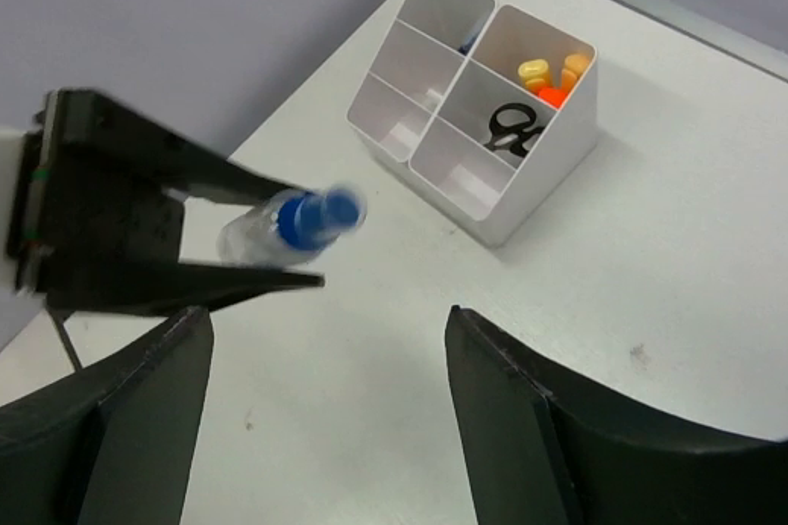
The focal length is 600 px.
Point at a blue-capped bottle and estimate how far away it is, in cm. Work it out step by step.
Pixel: (286, 231)
Opposite edges: (274, 196), (310, 260)
Size in the image = √((310 − 274)² + (260 − 196)²) = 73 px
Physical size ≈ 3.2 cm
Depth = focal length × physical size / size in the image = 600 × 3.2 / 73 = 26.3 cm
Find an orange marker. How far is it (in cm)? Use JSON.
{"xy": [535, 72], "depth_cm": 46.7}
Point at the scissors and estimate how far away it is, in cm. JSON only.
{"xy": [510, 123], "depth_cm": 51.4}
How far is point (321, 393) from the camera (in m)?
0.571
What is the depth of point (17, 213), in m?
0.227
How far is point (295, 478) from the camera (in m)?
0.549
